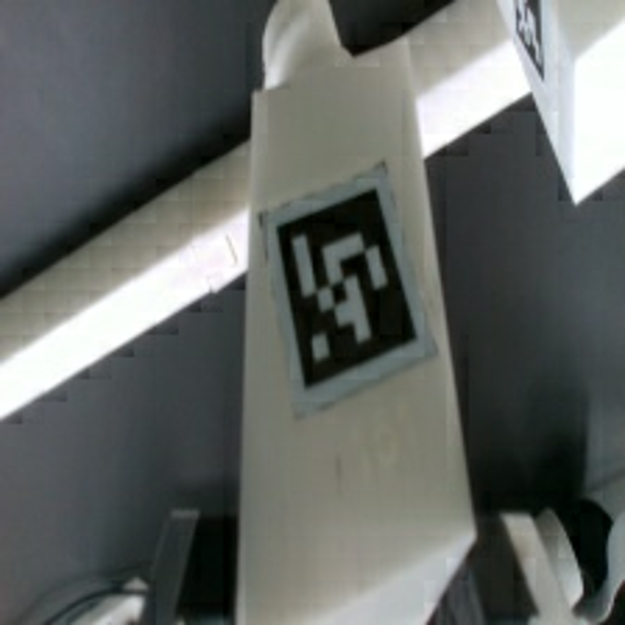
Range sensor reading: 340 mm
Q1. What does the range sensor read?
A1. 340 mm

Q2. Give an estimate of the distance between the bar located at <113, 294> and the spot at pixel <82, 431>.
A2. roughly 11.6 cm

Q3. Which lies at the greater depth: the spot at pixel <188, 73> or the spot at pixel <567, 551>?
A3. the spot at pixel <567, 551>

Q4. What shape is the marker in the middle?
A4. Square or roughly rectangular

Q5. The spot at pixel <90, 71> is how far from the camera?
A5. roughly 19.5 cm

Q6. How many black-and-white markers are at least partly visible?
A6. There are two black-and-white markers visible.

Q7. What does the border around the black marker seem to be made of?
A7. Paper or tape

